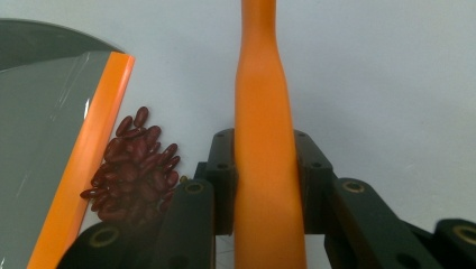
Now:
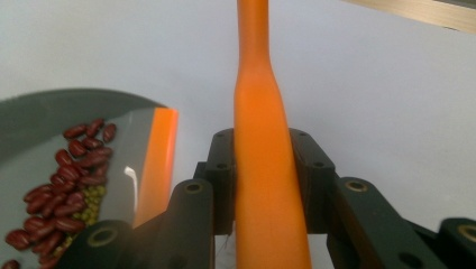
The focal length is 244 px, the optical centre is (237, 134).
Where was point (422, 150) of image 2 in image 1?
[400, 121]
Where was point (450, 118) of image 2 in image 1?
[439, 90]
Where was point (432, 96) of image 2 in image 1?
[428, 66]
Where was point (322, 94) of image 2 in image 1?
[312, 54]
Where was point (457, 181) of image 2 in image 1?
[425, 154]
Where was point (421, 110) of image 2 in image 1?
[411, 80]
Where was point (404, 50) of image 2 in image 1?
[413, 11]
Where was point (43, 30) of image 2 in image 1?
out of view
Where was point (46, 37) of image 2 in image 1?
out of view
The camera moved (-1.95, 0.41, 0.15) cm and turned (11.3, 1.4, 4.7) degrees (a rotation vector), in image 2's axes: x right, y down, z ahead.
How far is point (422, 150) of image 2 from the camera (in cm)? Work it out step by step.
Same point in image 1: (400, 121)
Lens distortion: small
Corrected for the turn = (400, 121) rotated by (-11.3, -1.4, -4.7) degrees = (392, 156)
Disparity in x = 392 - 422 = -30 px
Pixels from centre = 392 - 237 = 155 px
Depth = (focal length · move right - pixels from centre · move ahead) / disparity = (244 · (-1.95) - 155 · 0.15) / (-30) = (-475.8 - 23.25) / (-30) = -499.05 / (-30) = 16.6 cm
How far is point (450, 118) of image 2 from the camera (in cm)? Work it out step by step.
Same point in image 1: (439, 90)
Lens distortion: small
Corrected for the turn = (439, 90) rotated by (-11.3, -1.4, -4.7) degrees = (423, 123)
Disparity in x = 423 - 450 = -27 px
Pixels from centre = 423 - 237 = 186 px
Depth = (focal length · move right - pixels from centre · move ahead) / disparity = (244 · (-1.95) - 186 · 0.15) / (-27) = (-475.8 - 27.9) / (-27) = -503.7 / (-27) = 18.7 cm
